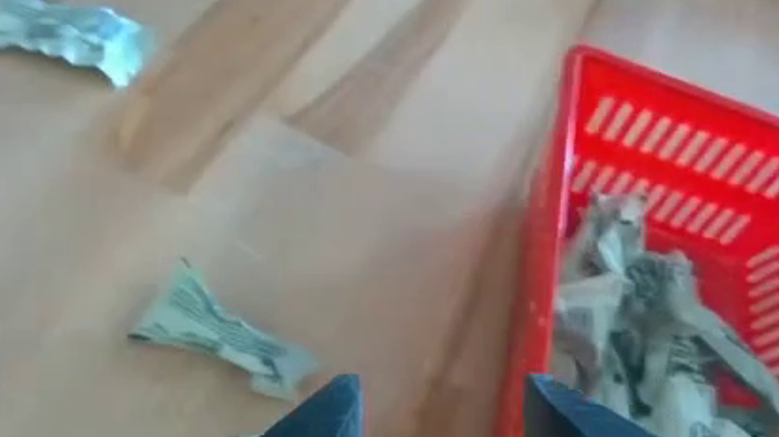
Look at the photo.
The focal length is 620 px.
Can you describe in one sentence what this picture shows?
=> Small wrapped items lie on a wooden surface beside a red slotted plastic basket holding more wrapped items, with dark gripper fingertips at the bottom edge.
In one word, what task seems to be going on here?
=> Sorting
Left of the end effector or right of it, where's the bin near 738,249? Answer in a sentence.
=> Relative to my fingers, the bin near 738,249 is on my right.
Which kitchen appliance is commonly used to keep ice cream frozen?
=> A freezer
